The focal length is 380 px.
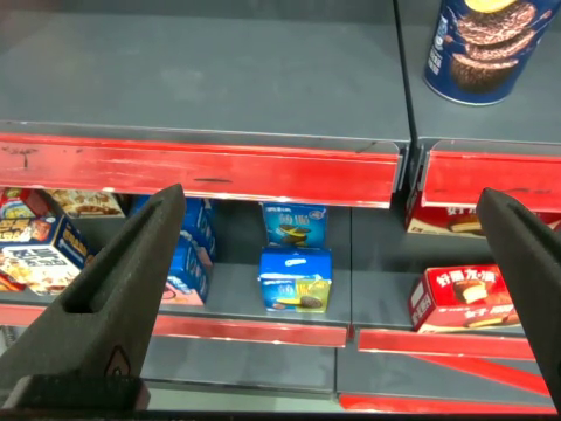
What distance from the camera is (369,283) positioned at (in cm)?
61.6

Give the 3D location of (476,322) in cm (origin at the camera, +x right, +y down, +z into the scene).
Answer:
(28.2, 16.0, 52.7)

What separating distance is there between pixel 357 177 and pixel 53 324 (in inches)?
9.10

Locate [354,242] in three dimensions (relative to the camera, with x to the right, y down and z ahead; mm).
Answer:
(130, 56, 655)

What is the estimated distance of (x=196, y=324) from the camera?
2.017ft

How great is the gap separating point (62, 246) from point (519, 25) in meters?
0.55

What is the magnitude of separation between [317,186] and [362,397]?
73.1 centimetres

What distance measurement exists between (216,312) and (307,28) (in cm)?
43.1

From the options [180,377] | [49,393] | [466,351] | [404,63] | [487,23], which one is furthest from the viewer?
[180,377]

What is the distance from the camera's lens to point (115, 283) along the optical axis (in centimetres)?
8.7

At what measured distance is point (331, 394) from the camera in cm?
86.0

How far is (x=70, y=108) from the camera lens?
290 millimetres

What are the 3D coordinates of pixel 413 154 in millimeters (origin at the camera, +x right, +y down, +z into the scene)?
(101, -42, 281)

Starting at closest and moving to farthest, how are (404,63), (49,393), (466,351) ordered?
(49,393), (404,63), (466,351)

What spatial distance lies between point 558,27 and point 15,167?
46.8 cm

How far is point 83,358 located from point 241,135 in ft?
0.72

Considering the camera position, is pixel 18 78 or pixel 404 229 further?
pixel 404 229

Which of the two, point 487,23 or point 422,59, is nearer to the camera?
point 487,23

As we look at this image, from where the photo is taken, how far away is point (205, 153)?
0.907 ft

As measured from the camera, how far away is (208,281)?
0.62 meters

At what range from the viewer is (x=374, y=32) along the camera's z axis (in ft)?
1.11

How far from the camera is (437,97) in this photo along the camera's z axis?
293 millimetres

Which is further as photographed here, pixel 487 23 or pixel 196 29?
pixel 196 29
